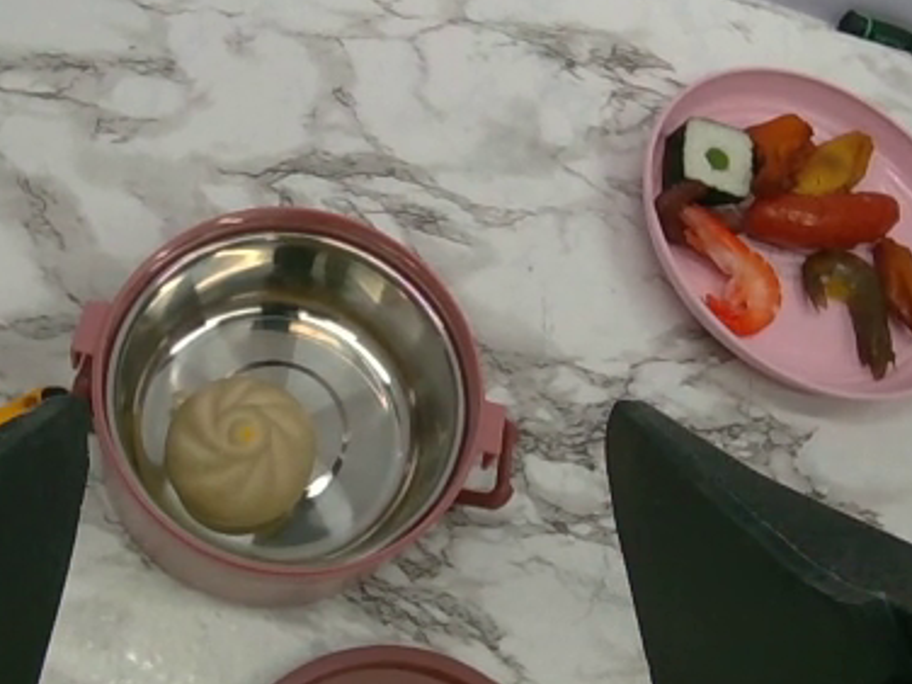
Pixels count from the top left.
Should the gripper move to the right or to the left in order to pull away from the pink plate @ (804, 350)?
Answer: left
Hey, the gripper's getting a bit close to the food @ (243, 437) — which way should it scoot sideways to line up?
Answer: left
